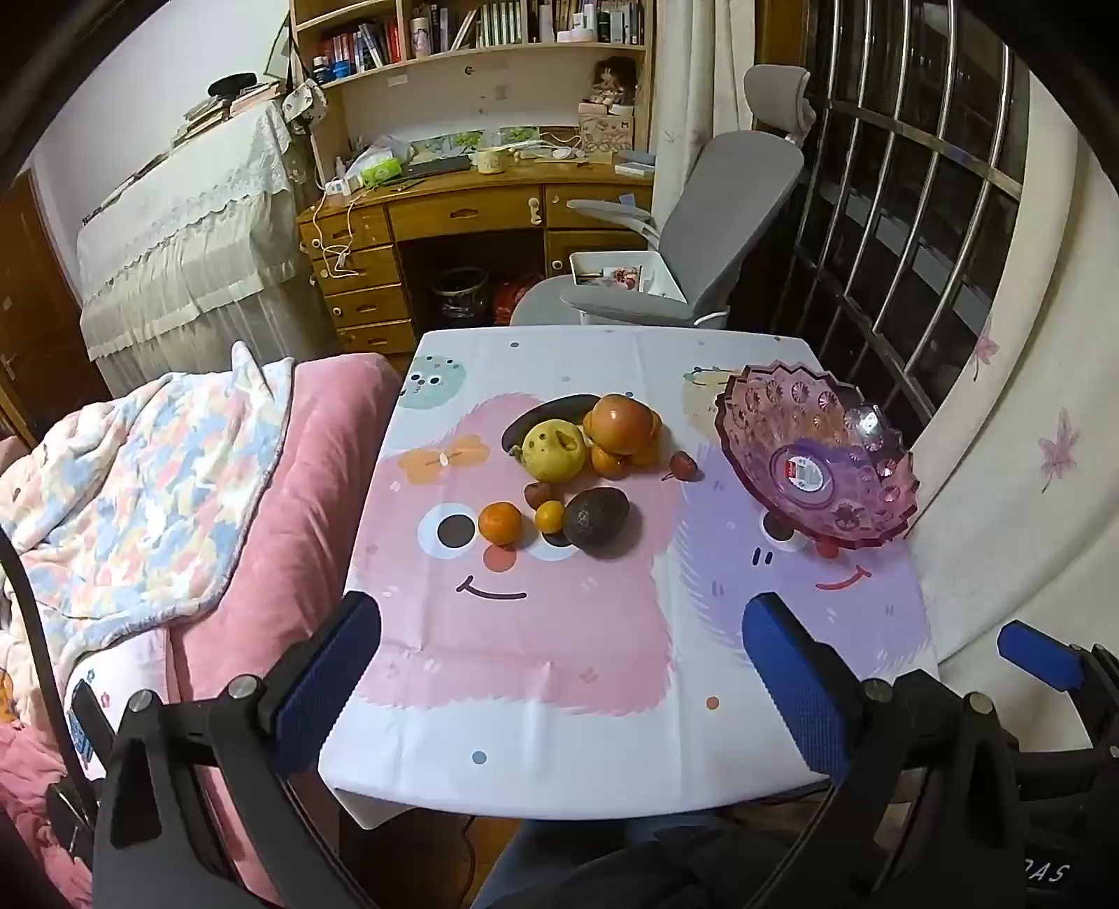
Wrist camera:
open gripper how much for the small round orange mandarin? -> 4.9 cm
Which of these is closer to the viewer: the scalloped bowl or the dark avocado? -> the dark avocado
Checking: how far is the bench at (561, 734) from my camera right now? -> 32.6 cm
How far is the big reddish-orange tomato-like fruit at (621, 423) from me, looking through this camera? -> 43.3 cm
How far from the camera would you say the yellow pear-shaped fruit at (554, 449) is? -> 43.8 cm
